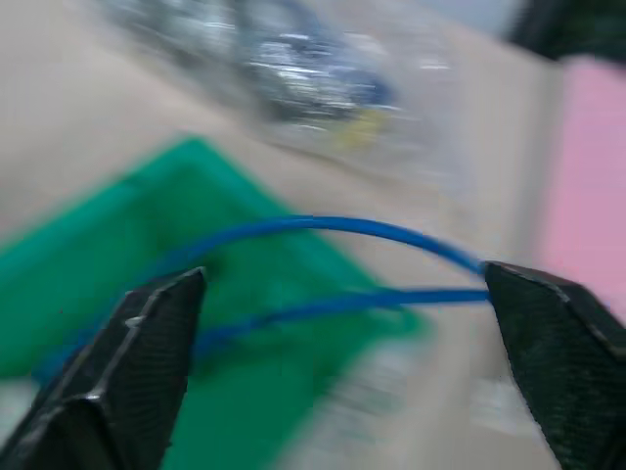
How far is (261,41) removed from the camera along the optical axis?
0.805 feet

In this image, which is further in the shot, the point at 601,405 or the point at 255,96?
the point at 255,96

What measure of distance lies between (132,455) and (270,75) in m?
0.218

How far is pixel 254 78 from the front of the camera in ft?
0.765

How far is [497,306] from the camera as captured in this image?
9.0cm

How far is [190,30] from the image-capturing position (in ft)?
0.807

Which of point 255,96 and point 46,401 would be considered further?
point 255,96

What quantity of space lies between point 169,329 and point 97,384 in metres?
0.019

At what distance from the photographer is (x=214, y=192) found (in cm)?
16.4

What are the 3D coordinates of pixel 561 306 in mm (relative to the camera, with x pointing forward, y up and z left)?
(69, -13, -46)

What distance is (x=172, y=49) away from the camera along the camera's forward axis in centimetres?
24.6

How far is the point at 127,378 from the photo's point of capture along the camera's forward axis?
0.061m

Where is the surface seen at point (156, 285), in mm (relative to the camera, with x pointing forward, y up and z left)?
(77, -10, 30)

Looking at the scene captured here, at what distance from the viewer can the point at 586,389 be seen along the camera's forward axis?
0.205 feet

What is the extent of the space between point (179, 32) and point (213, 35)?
0.079 feet

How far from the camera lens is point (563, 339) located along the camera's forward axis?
6.7 centimetres

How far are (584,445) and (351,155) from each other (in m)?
0.187

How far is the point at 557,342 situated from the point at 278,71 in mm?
213

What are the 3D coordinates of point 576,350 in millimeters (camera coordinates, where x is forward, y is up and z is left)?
(64, -19, -45)

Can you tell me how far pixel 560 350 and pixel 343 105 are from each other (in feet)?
0.621
